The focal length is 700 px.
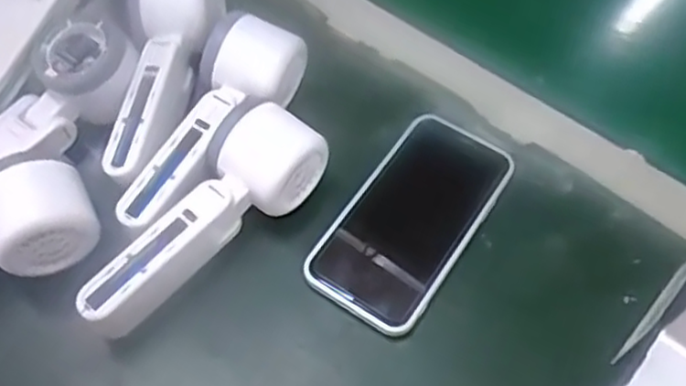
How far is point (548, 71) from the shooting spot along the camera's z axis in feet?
3.791

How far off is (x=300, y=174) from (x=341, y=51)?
0.120 meters

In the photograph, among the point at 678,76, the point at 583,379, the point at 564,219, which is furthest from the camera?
the point at 678,76

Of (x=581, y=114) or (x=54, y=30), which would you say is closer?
(x=54, y=30)

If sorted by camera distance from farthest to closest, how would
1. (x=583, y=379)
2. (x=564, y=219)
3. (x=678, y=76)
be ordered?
(x=678, y=76), (x=564, y=219), (x=583, y=379)

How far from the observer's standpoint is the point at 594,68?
1138 millimetres

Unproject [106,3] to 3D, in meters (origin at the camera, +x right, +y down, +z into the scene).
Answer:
(-0.147, -0.118, 0.434)

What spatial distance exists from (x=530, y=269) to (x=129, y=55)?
27.7 centimetres

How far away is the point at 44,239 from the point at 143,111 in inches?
3.81

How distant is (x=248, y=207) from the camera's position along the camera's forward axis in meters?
0.414

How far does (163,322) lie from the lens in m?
0.393

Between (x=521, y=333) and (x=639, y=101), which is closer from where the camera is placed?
(x=521, y=333)

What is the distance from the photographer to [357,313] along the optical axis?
39.8 cm

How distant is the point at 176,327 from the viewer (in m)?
0.393

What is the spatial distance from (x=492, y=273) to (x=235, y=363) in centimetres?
16.0

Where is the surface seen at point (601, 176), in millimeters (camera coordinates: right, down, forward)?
(170, -11, 458)

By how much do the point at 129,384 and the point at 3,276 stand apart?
95 millimetres

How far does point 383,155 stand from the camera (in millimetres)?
449

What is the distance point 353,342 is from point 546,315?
0.115 metres

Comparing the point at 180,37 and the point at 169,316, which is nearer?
the point at 169,316

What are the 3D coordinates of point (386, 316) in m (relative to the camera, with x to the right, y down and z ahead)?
(0.025, 0.070, 0.396)

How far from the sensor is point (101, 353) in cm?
38.0

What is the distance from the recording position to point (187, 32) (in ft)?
1.489
